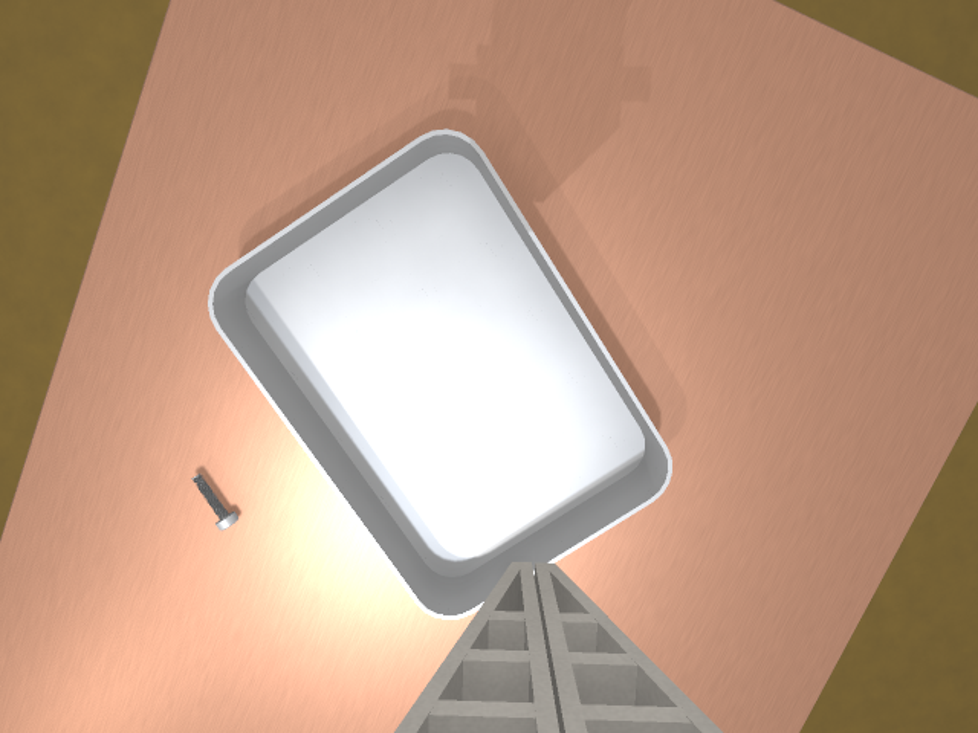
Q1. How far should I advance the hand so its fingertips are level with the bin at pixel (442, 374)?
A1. 29.5 centimetres

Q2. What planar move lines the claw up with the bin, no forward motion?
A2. 4.7 centimetres to the left and 0.2 centimetres up

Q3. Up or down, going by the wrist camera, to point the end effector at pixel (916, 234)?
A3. up

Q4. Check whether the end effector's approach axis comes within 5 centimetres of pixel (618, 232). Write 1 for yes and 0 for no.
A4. 0

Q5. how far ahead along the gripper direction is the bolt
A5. 28.2 centimetres

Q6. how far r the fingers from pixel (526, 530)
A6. 32.1 centimetres

